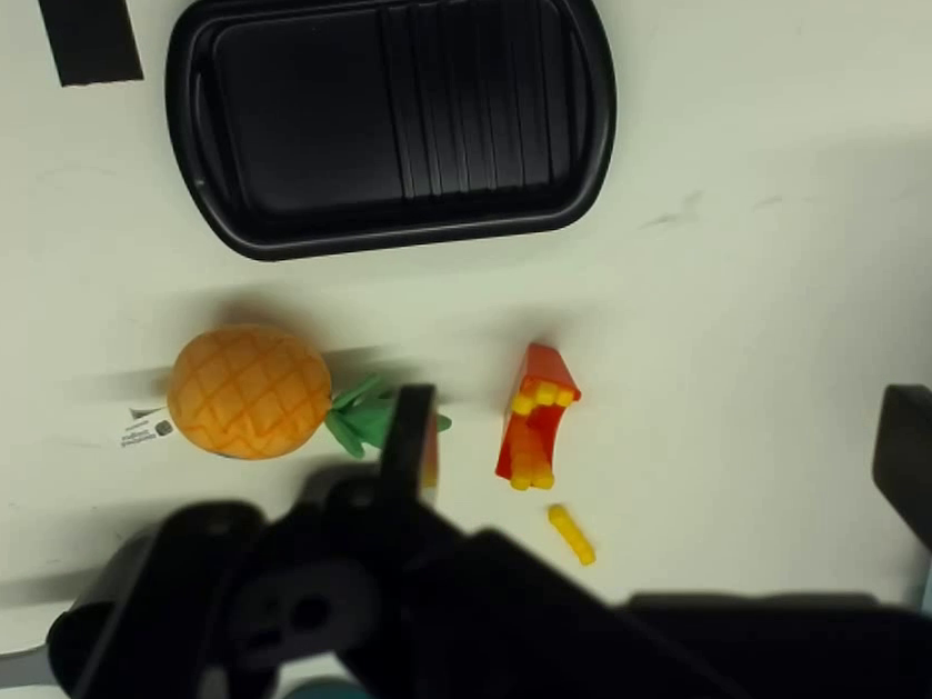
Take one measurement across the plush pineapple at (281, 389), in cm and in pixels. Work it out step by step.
Physical size ~ 7.6 cm
Endpoints: (281, 331), (281, 455)
Size in pixels = 455 - 331 = 124 px
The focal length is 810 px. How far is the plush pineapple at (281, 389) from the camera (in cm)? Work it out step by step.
Distance = focal length * physical size / size in pixels = 810 * 7.6 / 124 = 49.6 cm
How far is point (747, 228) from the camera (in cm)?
52.3
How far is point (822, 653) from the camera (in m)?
0.09
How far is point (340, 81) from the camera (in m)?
0.48
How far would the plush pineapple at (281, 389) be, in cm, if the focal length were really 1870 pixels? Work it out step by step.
Distance = focal length * physical size / size in pixels = 1870 * 7.6 / 124 = 114.6 cm
